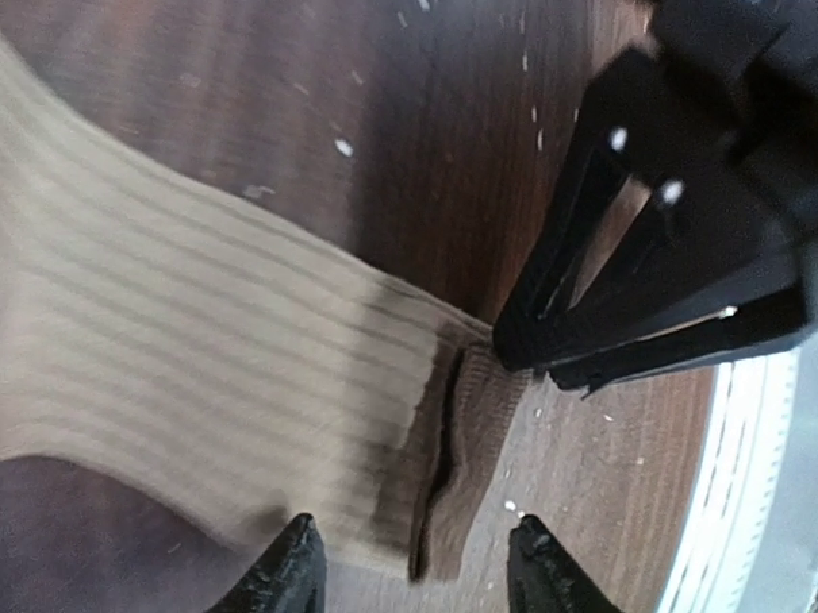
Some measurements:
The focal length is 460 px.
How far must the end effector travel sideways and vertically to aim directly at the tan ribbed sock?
Left by 58 mm, up by 37 mm.

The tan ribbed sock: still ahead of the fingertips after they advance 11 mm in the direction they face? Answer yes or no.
Yes.

